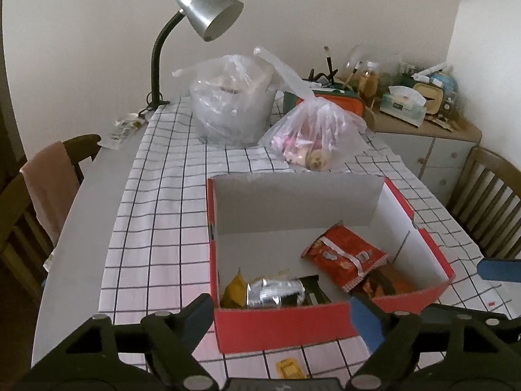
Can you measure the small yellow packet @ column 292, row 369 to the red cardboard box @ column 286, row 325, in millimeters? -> 68mm
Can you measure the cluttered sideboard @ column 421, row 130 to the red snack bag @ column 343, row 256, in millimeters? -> 755mm
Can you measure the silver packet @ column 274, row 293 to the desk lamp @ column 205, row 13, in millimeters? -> 640mm
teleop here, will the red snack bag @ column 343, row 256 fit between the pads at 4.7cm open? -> Nope
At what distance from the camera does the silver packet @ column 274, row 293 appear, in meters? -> 0.229m
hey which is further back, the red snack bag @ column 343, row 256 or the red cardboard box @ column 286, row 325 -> The red snack bag
